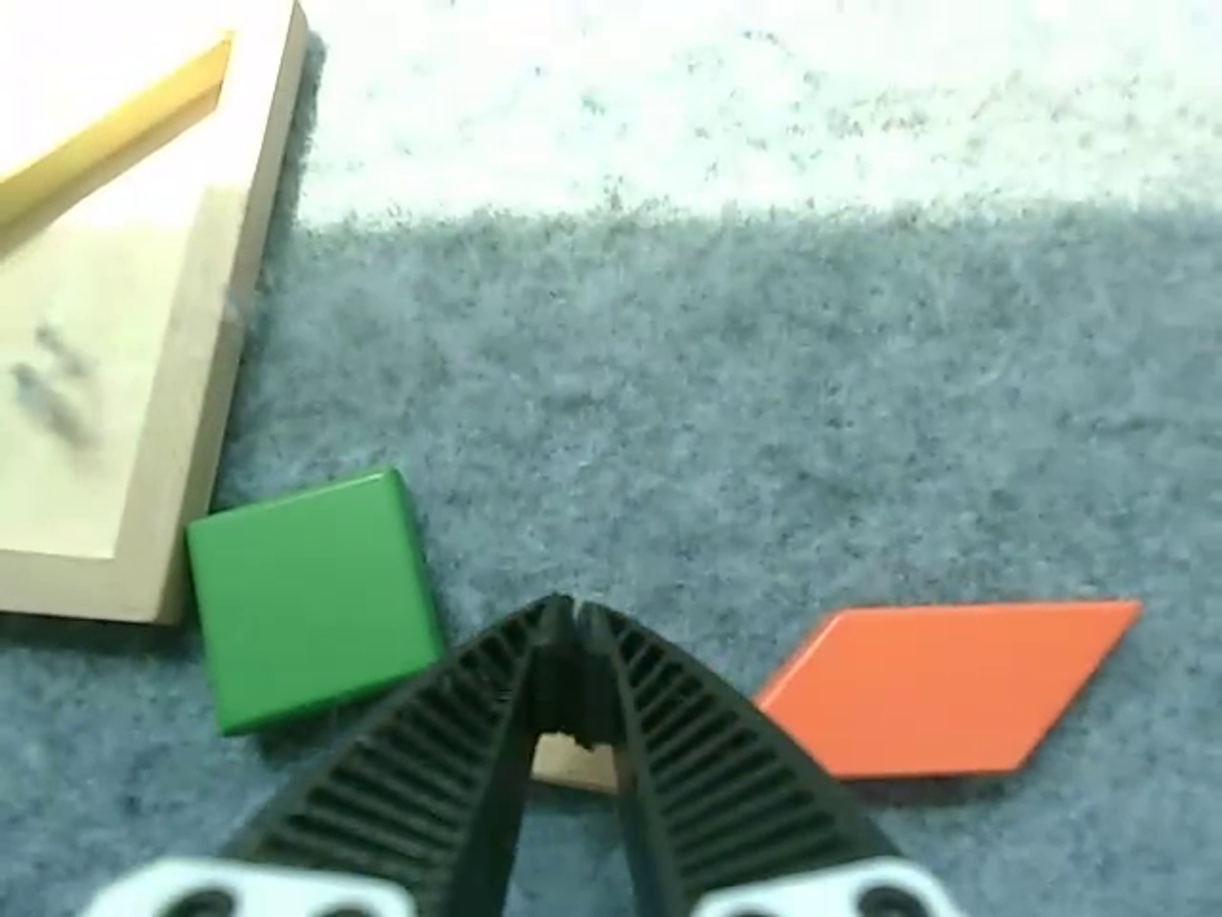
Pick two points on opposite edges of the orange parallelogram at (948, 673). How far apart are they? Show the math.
True size ≈ 2.6 cm
Edge pixels: (946, 604), (951, 776)
Apparent size = √((951 - 946)² + (776 - 604)²) = 172 px
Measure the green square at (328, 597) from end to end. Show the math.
True size ≈ 3.6 cm
Edge pixels: (204, 631), (428, 570)
Apparent size = √((428 - 204)² + (631 - 570)²) = 232 px
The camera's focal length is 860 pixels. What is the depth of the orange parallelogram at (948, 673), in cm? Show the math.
Distance from the camera = focal length × true size / apparent size = 860 × 2.6 / 172 = 13.0 cm
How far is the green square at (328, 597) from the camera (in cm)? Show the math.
Distance from the camera = focal length × true size / apparent size = 860 × 3.6 / 232 = 13.3 cm
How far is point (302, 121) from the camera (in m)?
0.168
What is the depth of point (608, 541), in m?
0.147
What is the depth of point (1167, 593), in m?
0.144
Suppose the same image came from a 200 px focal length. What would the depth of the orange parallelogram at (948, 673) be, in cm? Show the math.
Distance from the camera = focal length × true size / apparent size = 200 × 2.6 / 172 = 3.0 cm
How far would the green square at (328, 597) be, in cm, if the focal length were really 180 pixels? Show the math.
Distance from the camera = focal length × true size / apparent size = 180 × 3.6 / 232 = 2.8 cm
